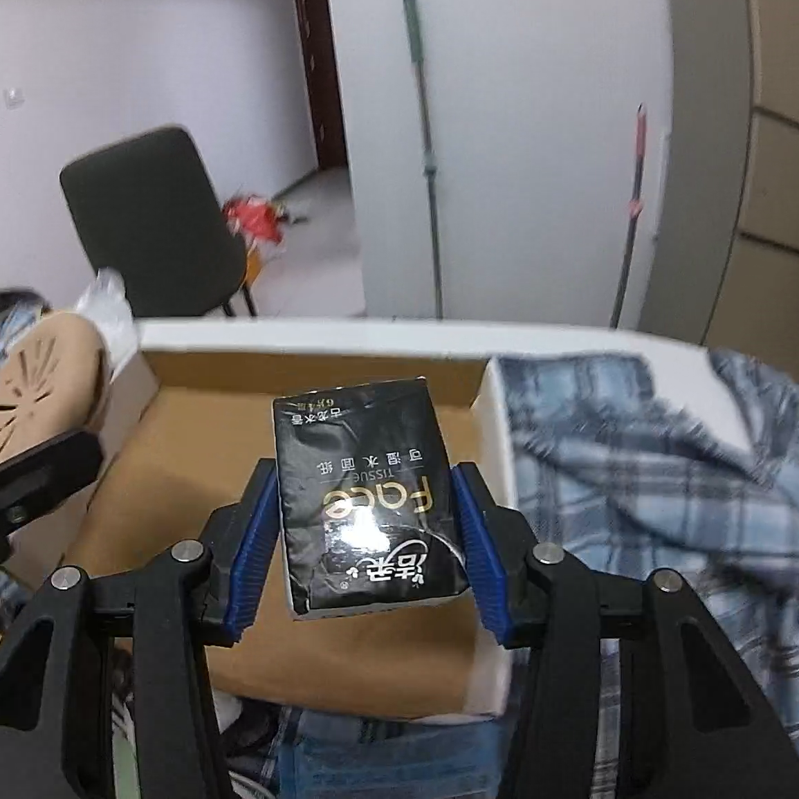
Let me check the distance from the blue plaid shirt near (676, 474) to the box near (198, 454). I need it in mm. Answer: 275 mm
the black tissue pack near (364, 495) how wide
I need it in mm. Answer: 45 mm
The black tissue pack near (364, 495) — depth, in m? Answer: 0.106 m
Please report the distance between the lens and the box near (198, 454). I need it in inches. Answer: 9.7 in
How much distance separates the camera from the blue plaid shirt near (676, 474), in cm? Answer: 17.0 cm
